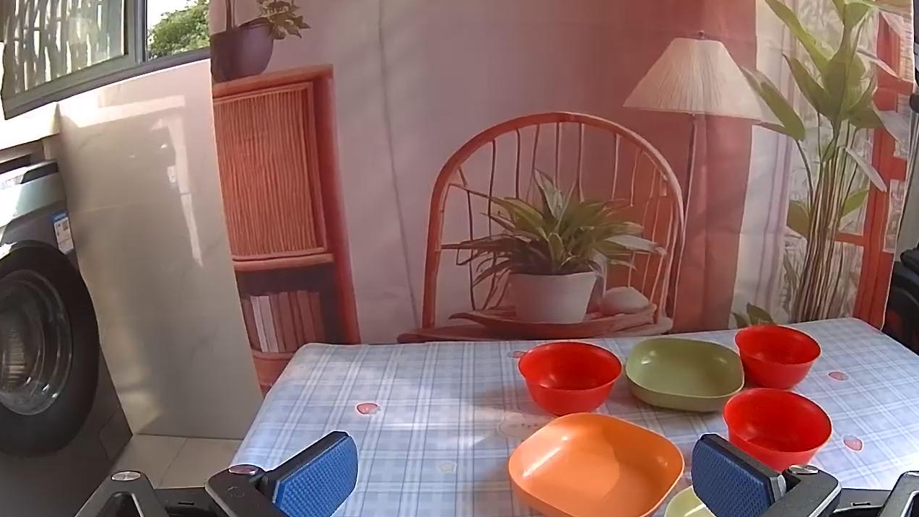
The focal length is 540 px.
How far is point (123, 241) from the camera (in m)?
1.115
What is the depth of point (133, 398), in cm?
128.1
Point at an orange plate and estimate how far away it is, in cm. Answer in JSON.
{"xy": [598, 475], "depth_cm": 50.6}
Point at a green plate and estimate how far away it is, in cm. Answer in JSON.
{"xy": [678, 374], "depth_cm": 68.0}
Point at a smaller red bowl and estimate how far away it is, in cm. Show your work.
Position in the image: (566, 370)
Edge pixels: (526, 381), (619, 373)
Apparent size = √((619 - 526)² + (381 - 373)²) = 93 px
True size ≈ 11.0 cm
Distance from the camera = focal length · true size / apparent size = 540 · 11.0 / 93 = 63.9 cm
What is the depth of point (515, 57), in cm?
73.1
